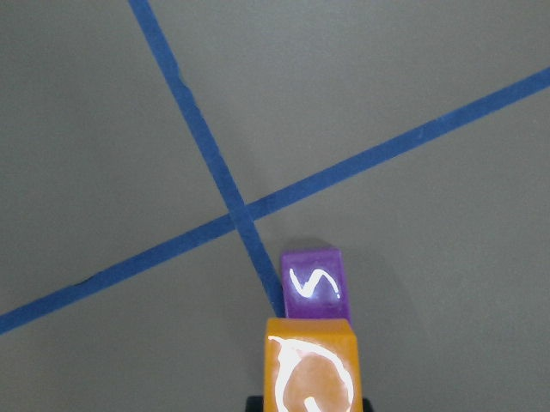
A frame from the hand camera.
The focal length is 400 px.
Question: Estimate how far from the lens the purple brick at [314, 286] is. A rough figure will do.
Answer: Somewhere near 20 centimetres.

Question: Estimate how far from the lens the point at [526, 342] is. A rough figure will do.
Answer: Somewhere near 22 centimetres.

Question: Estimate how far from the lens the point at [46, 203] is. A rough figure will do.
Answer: Somewhere near 22 centimetres.

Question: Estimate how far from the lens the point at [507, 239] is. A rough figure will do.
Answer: Somewhere near 22 centimetres.

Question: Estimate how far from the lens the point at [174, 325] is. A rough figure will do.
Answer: Somewhere near 22 centimetres.

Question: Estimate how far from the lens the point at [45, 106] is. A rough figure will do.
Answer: Somewhere near 22 centimetres.

